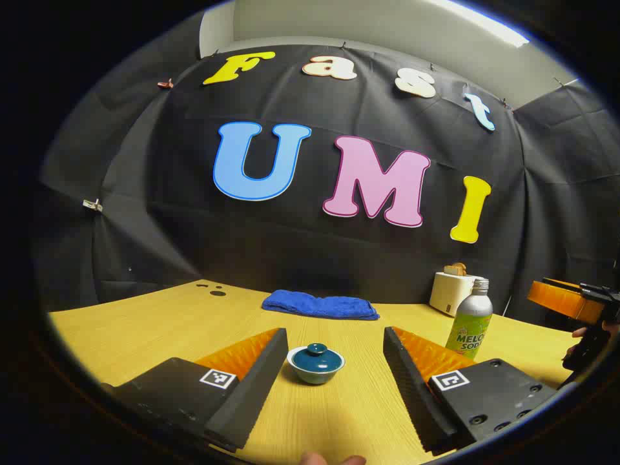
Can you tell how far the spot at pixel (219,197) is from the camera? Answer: 66.2 centimeters
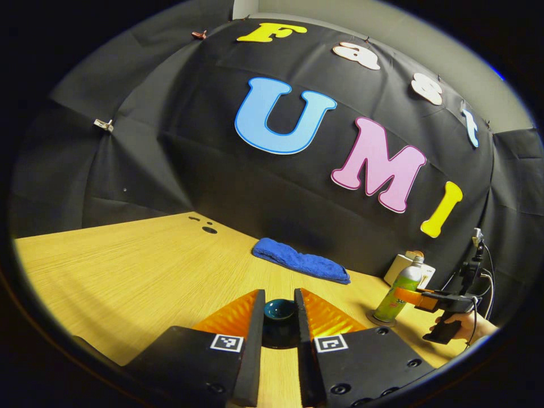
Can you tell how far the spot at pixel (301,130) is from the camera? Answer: 58.5 centimeters
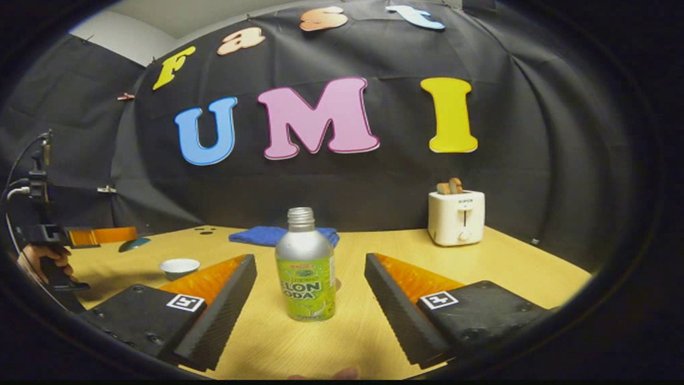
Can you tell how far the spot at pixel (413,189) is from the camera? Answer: 65.0 centimeters
